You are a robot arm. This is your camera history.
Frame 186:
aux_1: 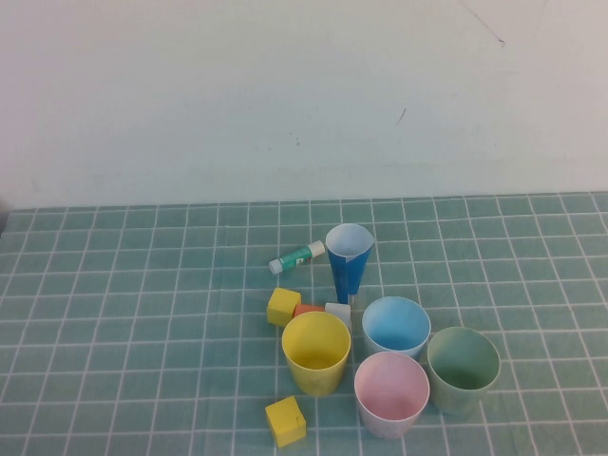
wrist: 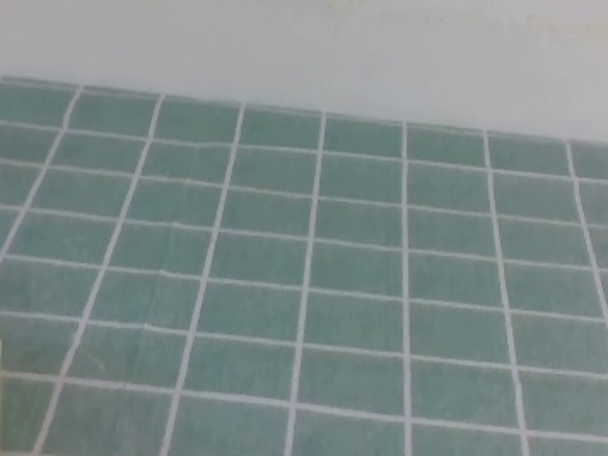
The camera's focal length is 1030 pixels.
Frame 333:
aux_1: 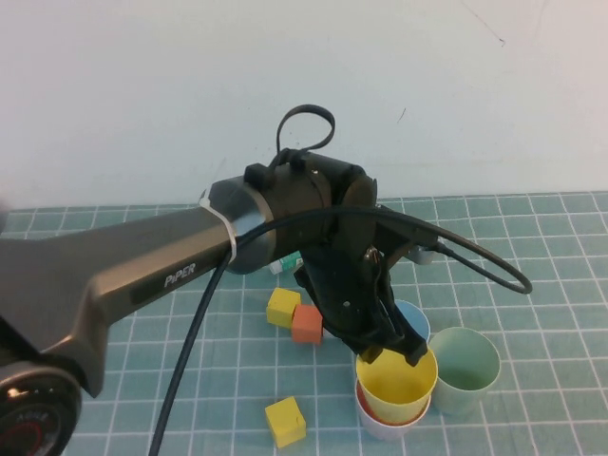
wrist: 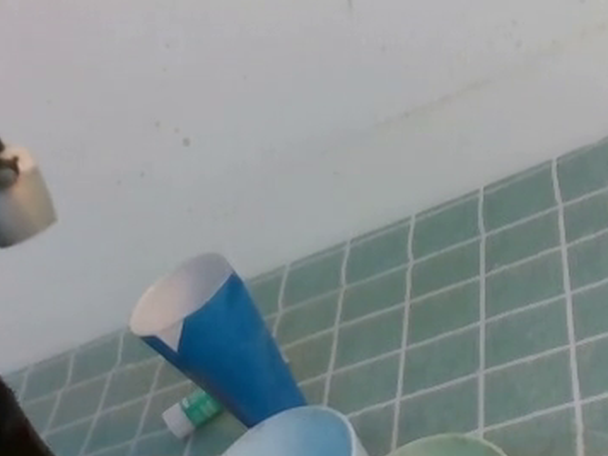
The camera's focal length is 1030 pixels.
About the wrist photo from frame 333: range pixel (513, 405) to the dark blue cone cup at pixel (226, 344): 14.9 cm
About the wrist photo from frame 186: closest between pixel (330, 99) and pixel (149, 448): pixel (149, 448)
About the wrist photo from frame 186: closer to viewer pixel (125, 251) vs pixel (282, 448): pixel (282, 448)
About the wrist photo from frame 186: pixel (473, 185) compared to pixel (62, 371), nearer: pixel (62, 371)
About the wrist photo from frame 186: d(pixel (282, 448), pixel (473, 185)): 23.7 cm
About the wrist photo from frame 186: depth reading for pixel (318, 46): 63.1 cm
